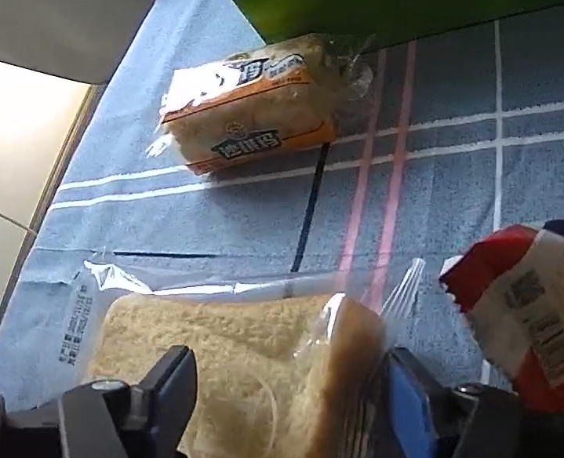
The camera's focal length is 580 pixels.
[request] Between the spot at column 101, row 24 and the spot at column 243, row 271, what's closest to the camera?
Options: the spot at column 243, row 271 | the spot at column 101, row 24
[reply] the spot at column 243, row 271
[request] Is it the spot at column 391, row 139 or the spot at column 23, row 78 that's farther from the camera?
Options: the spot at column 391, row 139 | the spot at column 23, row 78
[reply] the spot at column 23, row 78
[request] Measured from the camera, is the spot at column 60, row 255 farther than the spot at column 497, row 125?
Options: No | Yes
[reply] Yes
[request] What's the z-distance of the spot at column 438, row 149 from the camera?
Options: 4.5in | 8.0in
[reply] 8.0in
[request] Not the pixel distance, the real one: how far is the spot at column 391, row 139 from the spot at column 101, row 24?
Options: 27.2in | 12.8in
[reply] 27.2in
